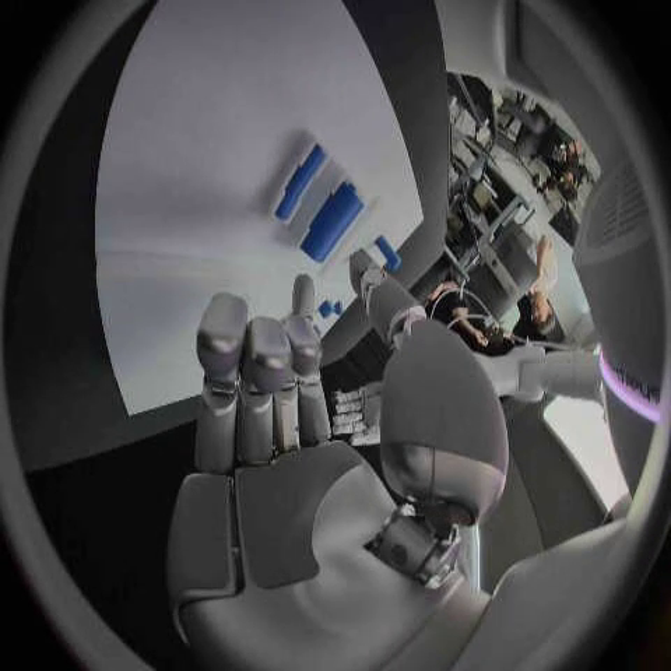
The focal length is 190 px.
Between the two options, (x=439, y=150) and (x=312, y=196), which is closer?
(x=312, y=196)

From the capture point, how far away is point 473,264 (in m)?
1.044

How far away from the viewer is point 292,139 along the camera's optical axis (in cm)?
9.5

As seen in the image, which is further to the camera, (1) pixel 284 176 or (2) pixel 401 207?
(2) pixel 401 207

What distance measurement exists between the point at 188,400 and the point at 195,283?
0.707 feet

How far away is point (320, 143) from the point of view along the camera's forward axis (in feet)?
0.353

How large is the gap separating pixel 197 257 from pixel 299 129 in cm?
10.2

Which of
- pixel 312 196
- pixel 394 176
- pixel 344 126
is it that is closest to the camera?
pixel 344 126

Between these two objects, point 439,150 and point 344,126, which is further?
point 439,150

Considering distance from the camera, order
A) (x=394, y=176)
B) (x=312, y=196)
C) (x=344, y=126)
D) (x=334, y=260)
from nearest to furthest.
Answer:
1. (x=344, y=126)
2. (x=312, y=196)
3. (x=394, y=176)
4. (x=334, y=260)

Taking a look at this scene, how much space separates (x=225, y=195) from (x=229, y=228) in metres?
0.023

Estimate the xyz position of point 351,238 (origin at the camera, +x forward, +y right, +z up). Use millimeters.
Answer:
(208, 24, 90)

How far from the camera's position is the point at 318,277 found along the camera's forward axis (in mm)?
237

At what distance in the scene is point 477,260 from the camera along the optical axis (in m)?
1.011

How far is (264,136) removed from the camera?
0.277 feet

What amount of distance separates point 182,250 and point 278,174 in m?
0.081

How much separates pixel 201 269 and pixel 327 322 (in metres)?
0.285

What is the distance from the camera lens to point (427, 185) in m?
0.224

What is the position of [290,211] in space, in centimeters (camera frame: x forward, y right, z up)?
(12.1, -2.9, 7.0)

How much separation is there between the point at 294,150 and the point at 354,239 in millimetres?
124

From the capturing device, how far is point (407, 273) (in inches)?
19.69

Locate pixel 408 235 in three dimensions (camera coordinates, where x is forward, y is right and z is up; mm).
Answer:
(319, 148, 149)

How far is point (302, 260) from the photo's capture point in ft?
0.643
